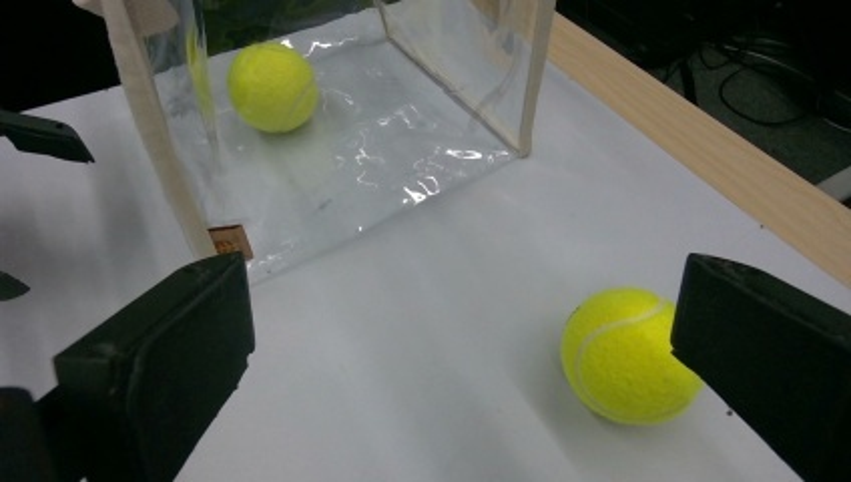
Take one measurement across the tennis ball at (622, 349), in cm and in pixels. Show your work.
Real span ≈ 6.3 cm
Edges: (602, 291), (649, 423)
Span in the image = √((649 − 602)² + (423 − 291)²) = 140 px
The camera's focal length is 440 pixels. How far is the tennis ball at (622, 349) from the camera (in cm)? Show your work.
Depth = focal length × real span / span in the image = 440 × 6.3 / 140 = 19.8 cm
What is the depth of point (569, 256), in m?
0.292
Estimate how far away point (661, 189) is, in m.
0.326
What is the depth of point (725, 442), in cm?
22.7
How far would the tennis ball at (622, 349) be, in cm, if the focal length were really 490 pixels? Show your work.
Depth = focal length × real span / span in the image = 490 × 6.3 / 140 = 22.1 cm
